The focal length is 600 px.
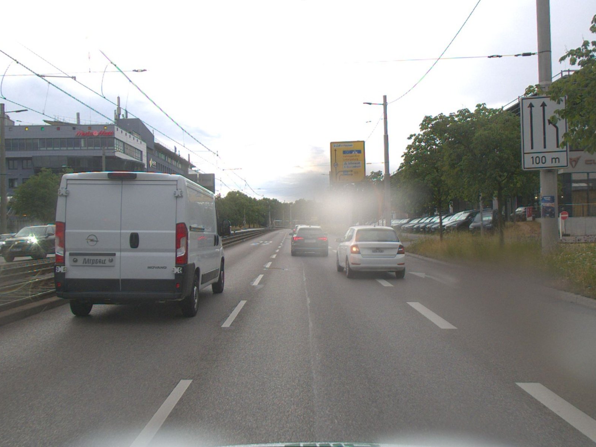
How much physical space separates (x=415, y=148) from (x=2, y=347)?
24.9 metres

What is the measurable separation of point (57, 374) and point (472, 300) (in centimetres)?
852

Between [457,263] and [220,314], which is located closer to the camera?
[220,314]

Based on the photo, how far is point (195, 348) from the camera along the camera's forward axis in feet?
24.5

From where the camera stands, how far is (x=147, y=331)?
27.7 feet

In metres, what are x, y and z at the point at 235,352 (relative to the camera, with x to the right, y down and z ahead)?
(-0.74, 1.46, 7.16)

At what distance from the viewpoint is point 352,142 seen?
5664 centimetres

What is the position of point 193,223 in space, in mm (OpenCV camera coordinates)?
(-1605, 5, 9232)

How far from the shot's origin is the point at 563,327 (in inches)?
355

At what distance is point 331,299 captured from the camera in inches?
479

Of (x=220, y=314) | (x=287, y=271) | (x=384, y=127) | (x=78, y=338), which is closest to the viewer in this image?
(x=78, y=338)

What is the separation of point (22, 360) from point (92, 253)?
1.97m

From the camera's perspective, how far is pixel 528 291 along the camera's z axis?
1356 cm

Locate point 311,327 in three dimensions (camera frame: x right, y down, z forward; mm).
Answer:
(204, 1472, 8895)

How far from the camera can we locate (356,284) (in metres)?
15.7

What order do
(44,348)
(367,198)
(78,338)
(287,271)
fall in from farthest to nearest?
(367,198)
(287,271)
(78,338)
(44,348)

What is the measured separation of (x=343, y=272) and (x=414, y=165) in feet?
44.3

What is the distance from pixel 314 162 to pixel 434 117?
3578cm

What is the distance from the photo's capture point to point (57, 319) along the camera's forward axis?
31.1 feet

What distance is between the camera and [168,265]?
27.6 feet

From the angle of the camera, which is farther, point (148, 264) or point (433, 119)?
point (433, 119)

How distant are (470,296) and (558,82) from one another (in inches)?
189

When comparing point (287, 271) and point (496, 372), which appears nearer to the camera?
point (496, 372)
